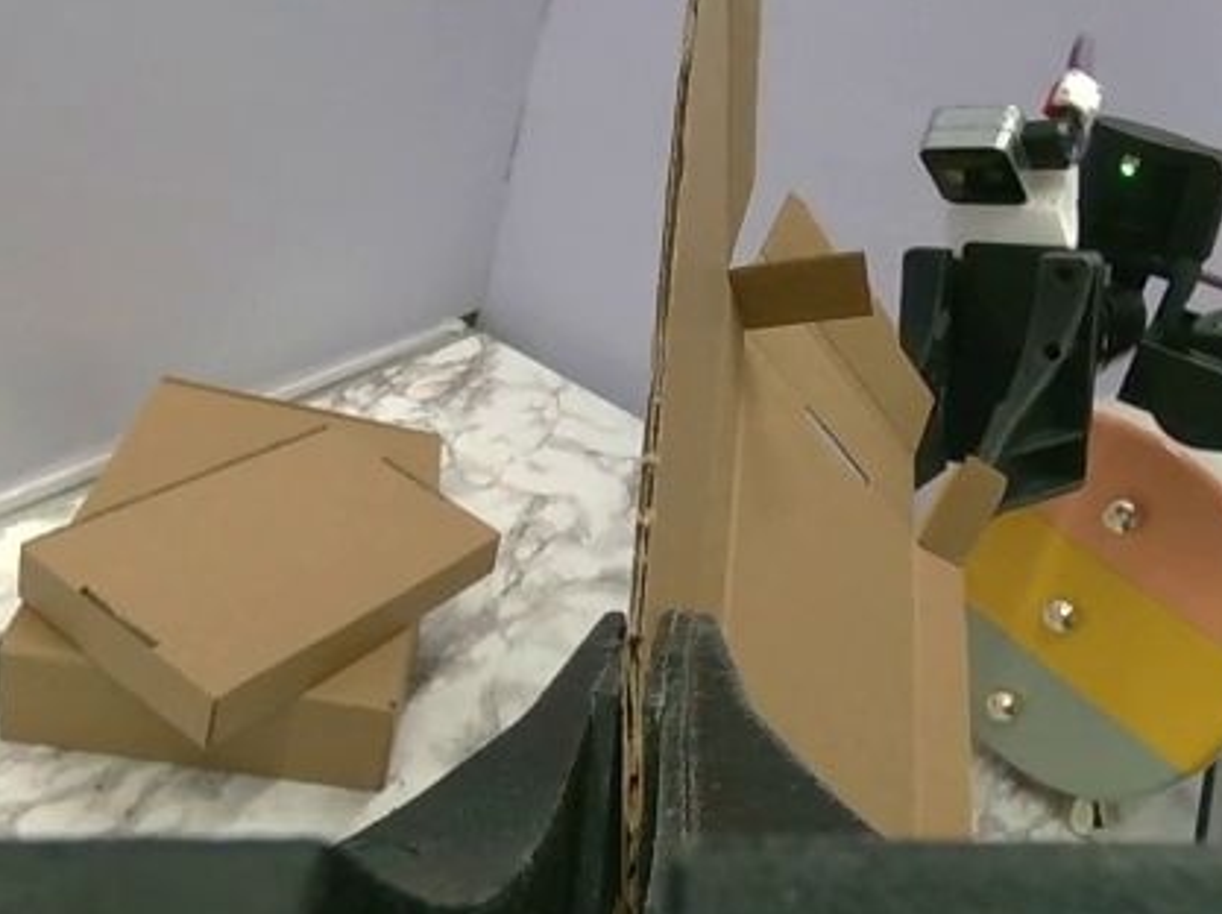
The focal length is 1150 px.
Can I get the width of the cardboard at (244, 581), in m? Roughly 0.205 meters.
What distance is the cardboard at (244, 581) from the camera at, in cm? Its depth is about 55.8 centimeters.
